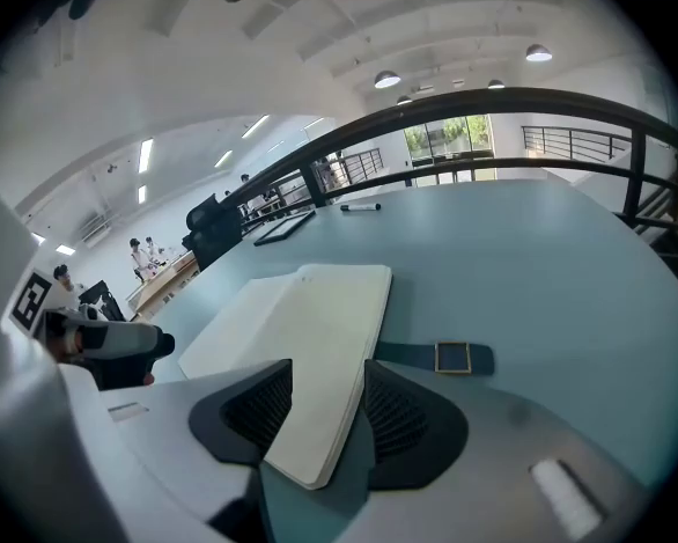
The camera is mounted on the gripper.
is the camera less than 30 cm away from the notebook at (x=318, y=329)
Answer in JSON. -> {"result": true}
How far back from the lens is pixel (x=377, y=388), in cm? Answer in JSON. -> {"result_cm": 7.7}
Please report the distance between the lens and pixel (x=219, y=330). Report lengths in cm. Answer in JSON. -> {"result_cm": 22.1}
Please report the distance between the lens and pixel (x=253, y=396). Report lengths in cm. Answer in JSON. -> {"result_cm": 5.8}
